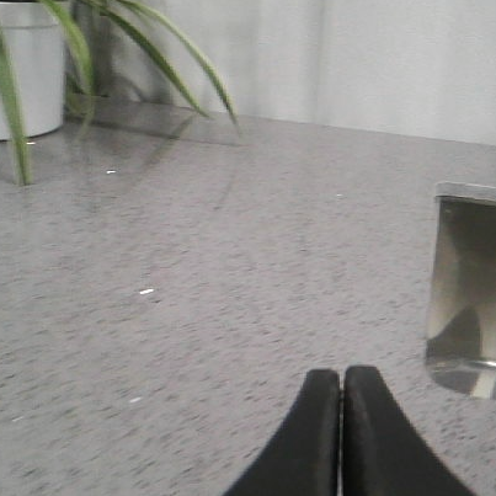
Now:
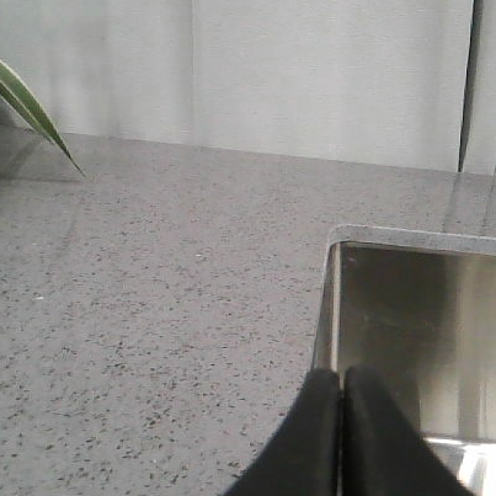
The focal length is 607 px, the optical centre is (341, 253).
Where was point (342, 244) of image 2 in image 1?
[441, 197]
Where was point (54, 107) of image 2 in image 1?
[207, 91]
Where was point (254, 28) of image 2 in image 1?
[372, 28]
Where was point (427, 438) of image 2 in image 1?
out of view
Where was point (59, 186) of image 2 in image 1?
[225, 146]
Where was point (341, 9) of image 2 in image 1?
[444, 13]
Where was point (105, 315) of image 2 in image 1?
[286, 222]
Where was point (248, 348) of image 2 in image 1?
[387, 246]
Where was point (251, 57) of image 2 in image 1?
[368, 51]
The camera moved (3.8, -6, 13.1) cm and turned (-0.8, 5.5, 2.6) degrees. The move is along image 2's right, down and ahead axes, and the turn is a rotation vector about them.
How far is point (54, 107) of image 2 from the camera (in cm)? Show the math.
Same point in image 1: (207, 91)
Lens distortion: small
With the camera's turn undone = (207, 91) rotated by (0.8, -5.5, -2.6) degrees = (136, 85)
Disparity in x = 136 − 54 = 82 px
Pixels from centre = 136 − 341 = -205 px
Depth = (focal length × move right − pixels from centre × move ahead) ÷ disparity = (607 × 3.8 − (-205) × 13.1) ÷ 82 = (2306.6 − (-2685.5)) ÷ 82 = 4992.1 ÷ 82 = 60.9 cm
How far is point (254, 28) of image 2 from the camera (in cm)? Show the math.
Same point in image 1: (372, 28)
Lens distortion: small
With the camera's turn undone = (372, 28) rotated by (0.8, -5.5, -2.6) degrees = (303, 18)
Disparity in x = 303 − 254 = 49 px
Pixels from centre = 303 − 341 = -38 px
Depth = (focal length × move right − pixels from centre × move ahead) ÷ disparity = (607 × 3.8 − (-38) × 13.1) ÷ 49 = (2306.6 − (-497.8)) ÷ 49 = 2804.4 ÷ 49 = 57.2 cm
